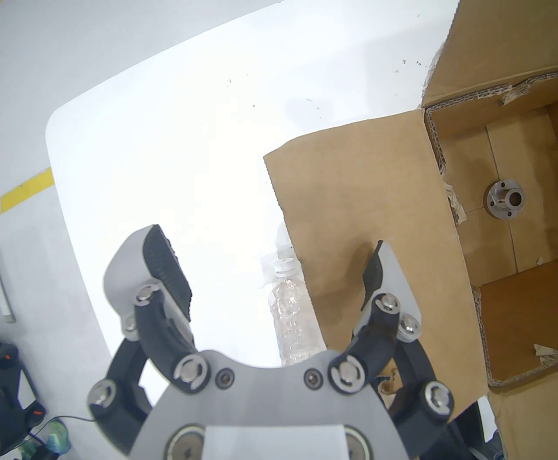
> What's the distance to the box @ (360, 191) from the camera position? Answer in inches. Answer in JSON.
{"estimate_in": 5.1}
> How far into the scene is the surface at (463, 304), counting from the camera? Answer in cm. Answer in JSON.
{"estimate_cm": 14.0}
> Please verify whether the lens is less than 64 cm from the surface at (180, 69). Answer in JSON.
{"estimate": true}
